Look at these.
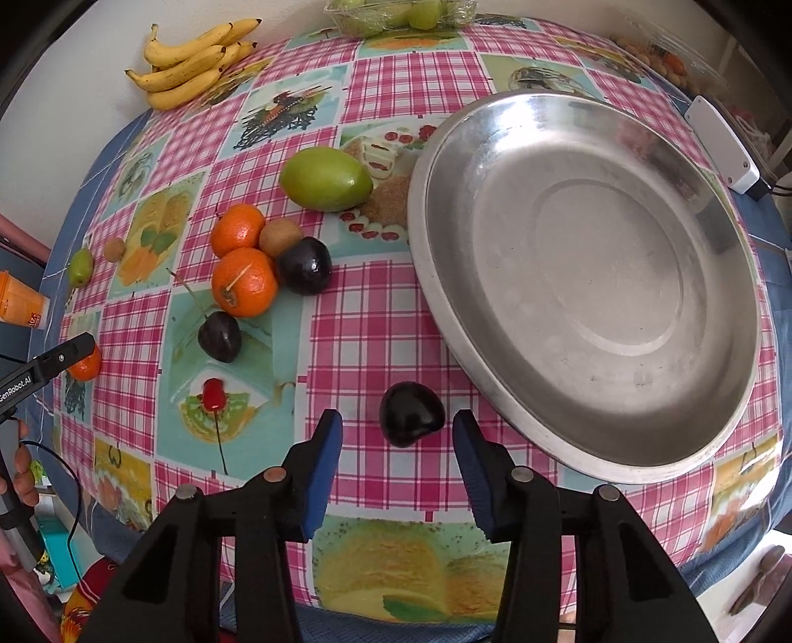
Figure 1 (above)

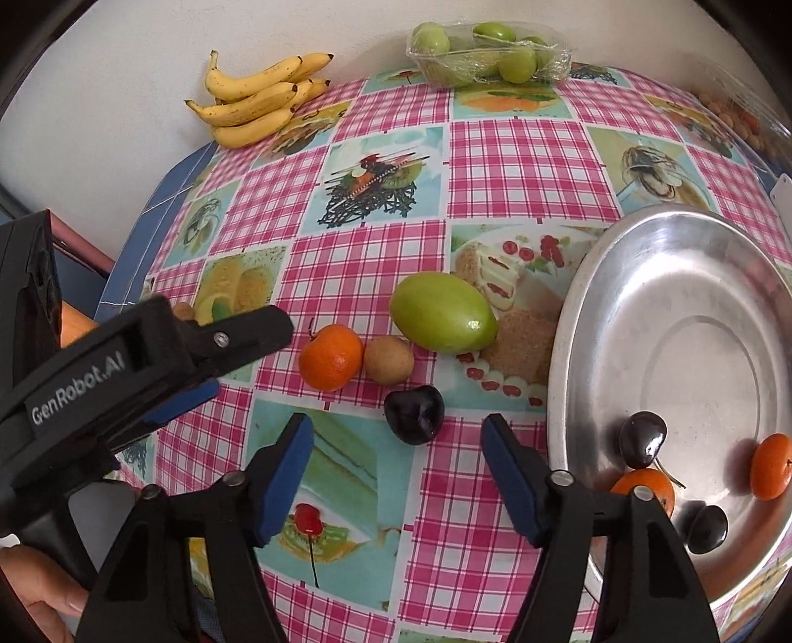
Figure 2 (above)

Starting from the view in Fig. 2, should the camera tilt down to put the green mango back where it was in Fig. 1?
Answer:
yes
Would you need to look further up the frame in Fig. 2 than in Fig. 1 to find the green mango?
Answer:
no
